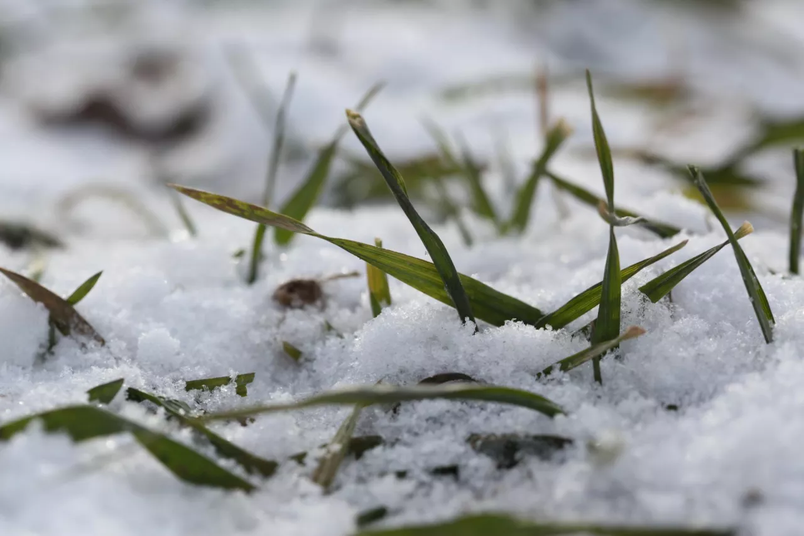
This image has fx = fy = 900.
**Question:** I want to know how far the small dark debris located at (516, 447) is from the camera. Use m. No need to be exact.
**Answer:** ~0.17 m

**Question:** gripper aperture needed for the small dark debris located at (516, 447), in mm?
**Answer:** ~6 mm

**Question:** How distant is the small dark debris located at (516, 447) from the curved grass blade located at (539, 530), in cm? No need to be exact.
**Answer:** ~3 cm

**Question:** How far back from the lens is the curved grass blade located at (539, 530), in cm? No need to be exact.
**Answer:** ~14 cm

